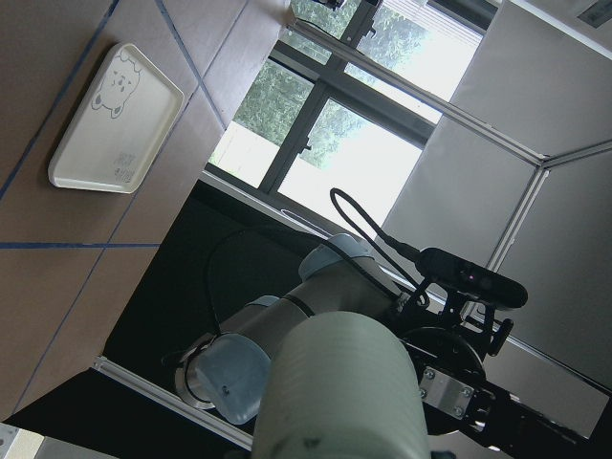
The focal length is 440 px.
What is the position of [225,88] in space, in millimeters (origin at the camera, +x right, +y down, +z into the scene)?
(-203, -360, 1113)

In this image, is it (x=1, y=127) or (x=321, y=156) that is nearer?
(x=1, y=127)

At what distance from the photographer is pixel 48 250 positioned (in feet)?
2.31

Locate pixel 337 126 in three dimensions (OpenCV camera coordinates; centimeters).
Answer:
(18.6, -64.1, 270.5)

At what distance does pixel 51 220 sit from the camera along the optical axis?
26.11 inches

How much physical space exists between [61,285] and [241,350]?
57.2 cm

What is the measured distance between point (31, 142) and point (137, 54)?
20.4 cm

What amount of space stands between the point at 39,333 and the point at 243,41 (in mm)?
770

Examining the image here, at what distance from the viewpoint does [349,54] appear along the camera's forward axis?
1.31 m

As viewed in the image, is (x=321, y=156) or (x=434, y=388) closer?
(x=434, y=388)

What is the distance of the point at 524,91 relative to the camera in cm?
242.3

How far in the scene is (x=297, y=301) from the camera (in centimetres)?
44.3

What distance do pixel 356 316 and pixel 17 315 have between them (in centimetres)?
73.2

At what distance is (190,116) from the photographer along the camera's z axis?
3.264ft

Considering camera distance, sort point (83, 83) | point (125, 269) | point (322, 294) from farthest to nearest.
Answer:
point (125, 269) → point (83, 83) → point (322, 294)

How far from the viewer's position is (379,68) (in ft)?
4.30

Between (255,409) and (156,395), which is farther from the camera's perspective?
(156,395)

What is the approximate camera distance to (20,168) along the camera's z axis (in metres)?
0.54

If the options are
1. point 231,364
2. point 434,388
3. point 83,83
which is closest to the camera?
point 434,388

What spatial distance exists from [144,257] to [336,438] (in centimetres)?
119.9

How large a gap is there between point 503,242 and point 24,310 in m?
1.23

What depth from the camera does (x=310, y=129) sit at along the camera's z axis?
8.836 feet

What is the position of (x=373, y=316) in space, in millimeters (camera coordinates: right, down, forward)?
(66, 83, 442)
